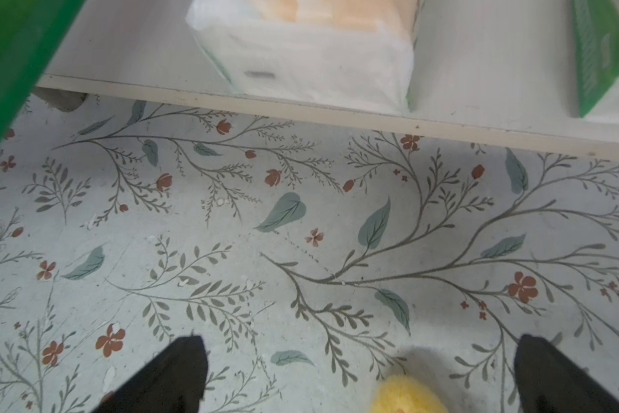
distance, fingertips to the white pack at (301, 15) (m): 0.105
